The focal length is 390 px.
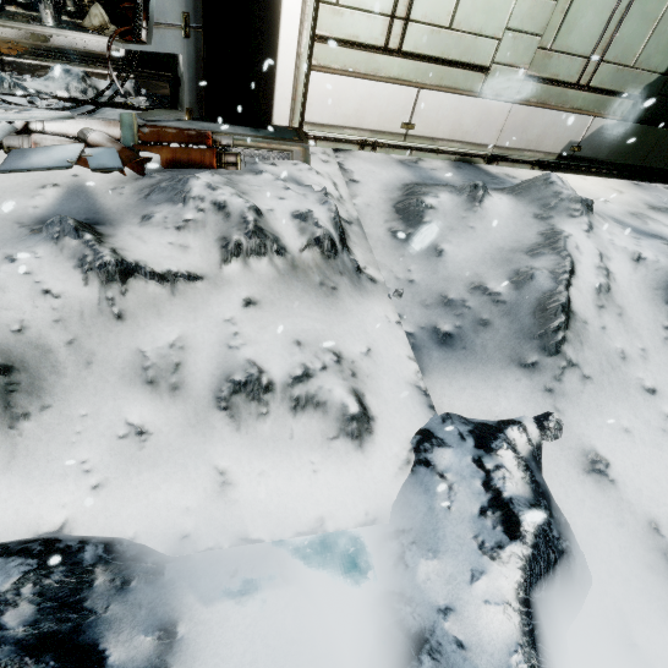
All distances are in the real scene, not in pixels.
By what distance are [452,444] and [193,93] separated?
5779 mm

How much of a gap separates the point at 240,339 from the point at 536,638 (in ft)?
9.55

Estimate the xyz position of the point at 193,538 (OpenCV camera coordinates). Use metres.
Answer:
(-0.97, 1.41, 2.63)

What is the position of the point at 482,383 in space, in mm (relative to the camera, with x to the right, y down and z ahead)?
(1487, 503, 4036)

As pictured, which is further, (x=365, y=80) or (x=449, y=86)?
(x=449, y=86)

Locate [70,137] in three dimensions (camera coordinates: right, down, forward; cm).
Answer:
(-344, -255, 492)

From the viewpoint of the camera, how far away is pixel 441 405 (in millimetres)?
3826

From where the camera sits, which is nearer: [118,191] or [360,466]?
[360,466]

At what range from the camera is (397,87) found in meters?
6.29

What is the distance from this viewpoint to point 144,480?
106 inches

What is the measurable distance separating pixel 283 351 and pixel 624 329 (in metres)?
3.96

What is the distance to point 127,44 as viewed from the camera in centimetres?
456

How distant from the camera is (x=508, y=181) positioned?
7.06 meters

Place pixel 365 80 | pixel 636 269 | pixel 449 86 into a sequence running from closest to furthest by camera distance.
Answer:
1. pixel 636 269
2. pixel 365 80
3. pixel 449 86

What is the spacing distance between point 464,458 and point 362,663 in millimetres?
1611

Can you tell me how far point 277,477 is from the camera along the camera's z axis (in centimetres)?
296

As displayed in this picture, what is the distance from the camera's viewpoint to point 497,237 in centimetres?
522

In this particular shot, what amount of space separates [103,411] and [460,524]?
9.08 ft

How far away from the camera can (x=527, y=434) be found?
3670 millimetres

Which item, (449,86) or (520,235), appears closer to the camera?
(520,235)

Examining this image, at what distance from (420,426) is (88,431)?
2.69 metres

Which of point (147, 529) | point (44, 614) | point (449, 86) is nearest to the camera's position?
point (44, 614)

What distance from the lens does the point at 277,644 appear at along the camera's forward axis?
7.79 ft
